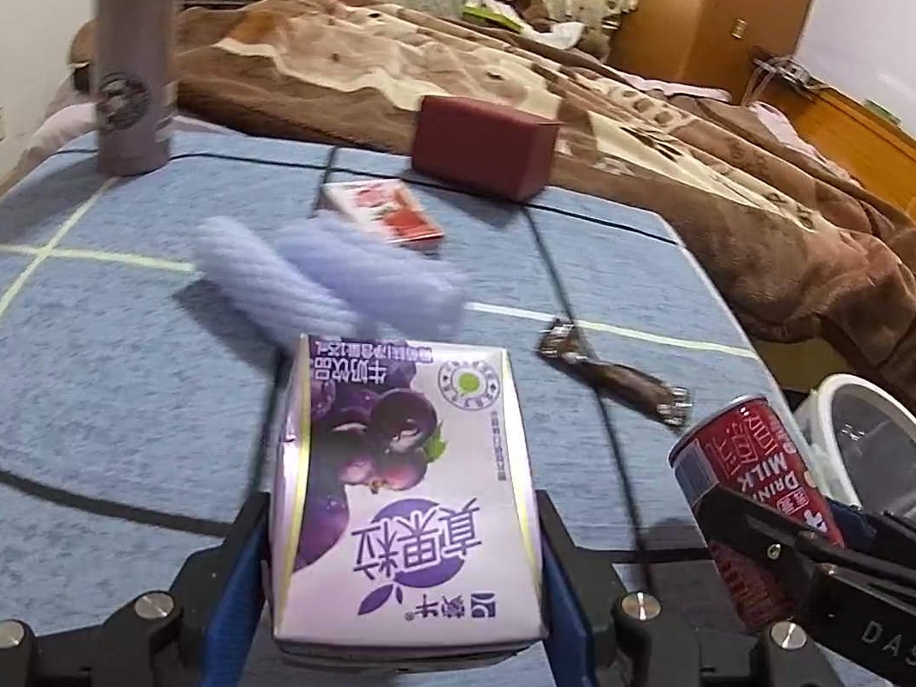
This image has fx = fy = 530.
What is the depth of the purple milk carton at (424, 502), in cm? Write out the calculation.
Actual size ≈ 5.1 cm
Edges: (269, 502), (535, 502)
Size in the image = 535 - 269 = 266 px
Depth = focal length · actual size / size in the image = 530 · 5.1 / 266 = 10.2 cm
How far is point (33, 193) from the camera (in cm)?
31.6
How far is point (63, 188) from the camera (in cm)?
32.5
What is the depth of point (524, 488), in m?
0.101
